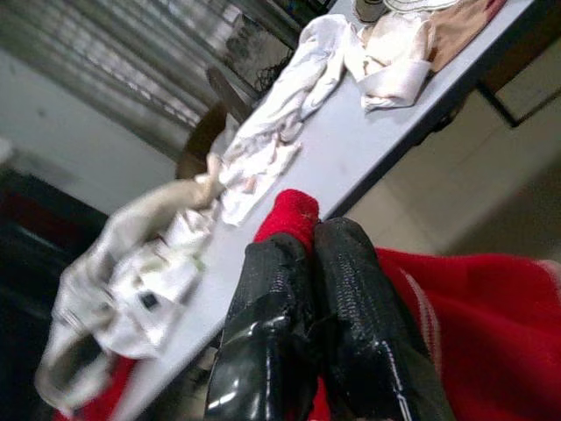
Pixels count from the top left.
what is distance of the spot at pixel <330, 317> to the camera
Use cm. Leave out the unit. 6.2
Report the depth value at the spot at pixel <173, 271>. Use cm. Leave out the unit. 60.2
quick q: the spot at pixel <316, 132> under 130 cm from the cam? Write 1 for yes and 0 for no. 1
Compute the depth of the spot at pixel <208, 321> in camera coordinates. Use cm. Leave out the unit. 46.6
